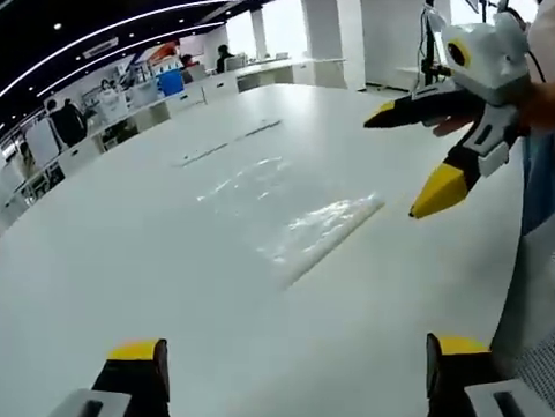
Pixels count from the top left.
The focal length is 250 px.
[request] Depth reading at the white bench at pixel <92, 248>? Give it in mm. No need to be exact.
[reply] about 323 millimetres
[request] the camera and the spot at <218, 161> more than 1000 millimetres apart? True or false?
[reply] false
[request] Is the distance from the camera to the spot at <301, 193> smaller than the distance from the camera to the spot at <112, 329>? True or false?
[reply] false
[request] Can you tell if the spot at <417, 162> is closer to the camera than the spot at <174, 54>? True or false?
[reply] true
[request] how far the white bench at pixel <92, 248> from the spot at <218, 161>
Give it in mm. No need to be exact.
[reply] about 296 millimetres
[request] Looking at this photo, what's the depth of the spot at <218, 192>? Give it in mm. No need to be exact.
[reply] about 383 millimetres
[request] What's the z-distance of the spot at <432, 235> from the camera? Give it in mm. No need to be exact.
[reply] about 240 millimetres
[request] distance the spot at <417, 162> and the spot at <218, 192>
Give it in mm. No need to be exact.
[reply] about 341 millimetres
